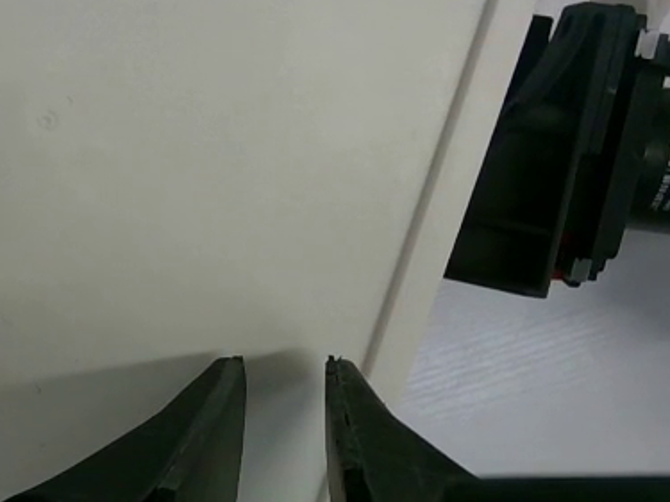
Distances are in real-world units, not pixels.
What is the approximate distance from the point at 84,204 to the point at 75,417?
0.148 feet

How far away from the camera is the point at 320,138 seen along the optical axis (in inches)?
6.01

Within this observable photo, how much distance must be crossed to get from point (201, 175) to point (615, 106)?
164mm

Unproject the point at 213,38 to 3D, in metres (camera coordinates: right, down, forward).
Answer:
(-0.025, -0.043, 0.142)

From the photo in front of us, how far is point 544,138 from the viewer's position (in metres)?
0.249

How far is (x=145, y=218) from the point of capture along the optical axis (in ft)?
0.468

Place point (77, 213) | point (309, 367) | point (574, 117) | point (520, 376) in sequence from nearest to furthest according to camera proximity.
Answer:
point (77, 213)
point (309, 367)
point (574, 117)
point (520, 376)

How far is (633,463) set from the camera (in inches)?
15.55

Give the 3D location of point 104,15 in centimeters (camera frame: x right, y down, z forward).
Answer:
(-4.4, -4.5, 13.5)

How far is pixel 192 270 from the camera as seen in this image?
0.147 m

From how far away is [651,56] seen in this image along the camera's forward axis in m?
0.238

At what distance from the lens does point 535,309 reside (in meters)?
0.360

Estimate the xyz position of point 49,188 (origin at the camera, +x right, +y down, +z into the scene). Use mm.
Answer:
(-56, -12, 136)

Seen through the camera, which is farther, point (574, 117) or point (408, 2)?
point (574, 117)

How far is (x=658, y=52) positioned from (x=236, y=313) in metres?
0.174

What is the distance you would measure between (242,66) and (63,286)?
0.058m

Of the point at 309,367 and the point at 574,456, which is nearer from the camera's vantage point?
the point at 309,367

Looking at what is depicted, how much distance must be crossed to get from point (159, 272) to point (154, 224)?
0.033ft

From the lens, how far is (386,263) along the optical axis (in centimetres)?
16.2

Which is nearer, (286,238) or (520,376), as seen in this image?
(286,238)

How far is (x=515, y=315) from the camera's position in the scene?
357 mm

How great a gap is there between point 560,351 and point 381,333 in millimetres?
235

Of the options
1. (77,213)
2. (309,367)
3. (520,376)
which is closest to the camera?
(77,213)
